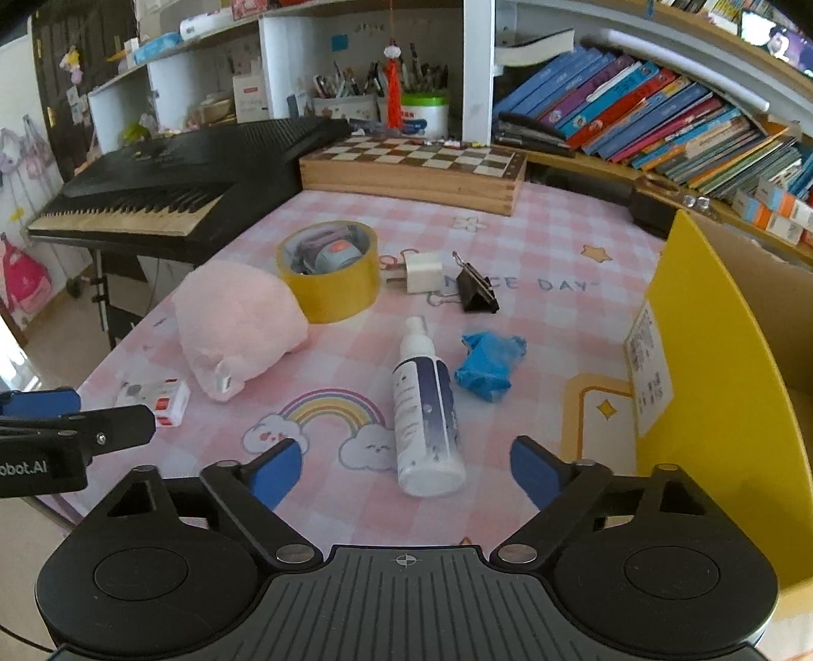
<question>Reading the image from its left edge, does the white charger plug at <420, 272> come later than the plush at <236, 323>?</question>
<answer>yes</answer>
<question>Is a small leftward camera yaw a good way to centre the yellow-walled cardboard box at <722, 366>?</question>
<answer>no</answer>
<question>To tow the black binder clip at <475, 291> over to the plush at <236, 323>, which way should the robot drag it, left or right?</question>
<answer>left</answer>
